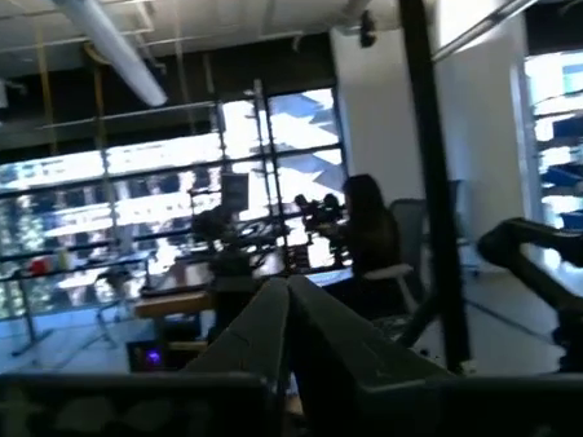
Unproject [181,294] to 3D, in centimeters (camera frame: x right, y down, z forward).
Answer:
(-62.4, 42.8, 231.8)

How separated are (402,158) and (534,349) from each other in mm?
2255

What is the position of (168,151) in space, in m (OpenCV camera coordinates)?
(-1.350, -0.728, 4.491)

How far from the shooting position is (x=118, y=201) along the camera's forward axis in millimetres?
4403

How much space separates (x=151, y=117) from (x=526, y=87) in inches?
152.53

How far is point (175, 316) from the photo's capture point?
239.2 centimetres

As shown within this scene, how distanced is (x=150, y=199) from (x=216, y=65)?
165.6 cm

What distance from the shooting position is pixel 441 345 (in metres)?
0.760

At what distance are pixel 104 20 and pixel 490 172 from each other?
3.928 meters

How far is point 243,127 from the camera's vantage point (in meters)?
4.532

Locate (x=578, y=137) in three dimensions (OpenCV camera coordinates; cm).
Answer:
(281.6, -79.6, 438.5)

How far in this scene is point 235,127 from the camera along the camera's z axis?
14.846 feet

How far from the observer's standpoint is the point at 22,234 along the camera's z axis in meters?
4.269

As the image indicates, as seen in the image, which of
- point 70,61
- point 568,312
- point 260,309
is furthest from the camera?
point 70,61

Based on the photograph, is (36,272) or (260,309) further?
(36,272)

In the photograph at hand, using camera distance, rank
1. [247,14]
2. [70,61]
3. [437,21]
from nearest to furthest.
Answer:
[247,14] < [70,61] < [437,21]

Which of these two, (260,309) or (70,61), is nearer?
(260,309)

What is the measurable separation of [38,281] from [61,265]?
0.303m

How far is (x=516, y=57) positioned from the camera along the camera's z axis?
4.345 meters

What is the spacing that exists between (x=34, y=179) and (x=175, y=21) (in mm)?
2277

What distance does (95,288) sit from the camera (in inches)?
169.61

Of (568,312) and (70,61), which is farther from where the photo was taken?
(70,61)

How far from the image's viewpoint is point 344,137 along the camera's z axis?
4.539 metres
